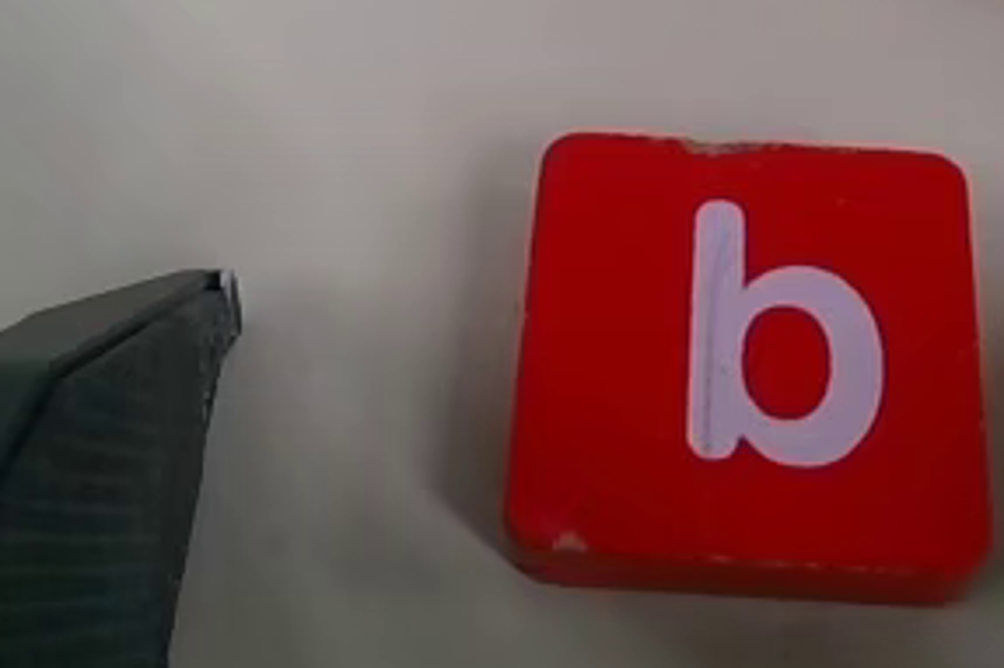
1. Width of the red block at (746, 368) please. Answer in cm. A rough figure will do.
Roughly 3 cm.
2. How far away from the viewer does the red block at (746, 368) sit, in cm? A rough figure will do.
Roughly 9 cm.
